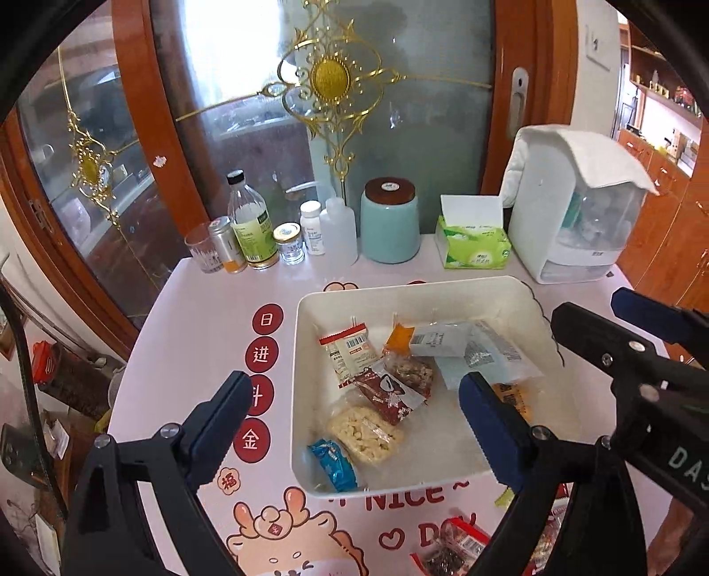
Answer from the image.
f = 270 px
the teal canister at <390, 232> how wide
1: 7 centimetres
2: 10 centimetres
2
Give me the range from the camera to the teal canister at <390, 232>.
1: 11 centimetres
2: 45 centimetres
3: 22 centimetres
2
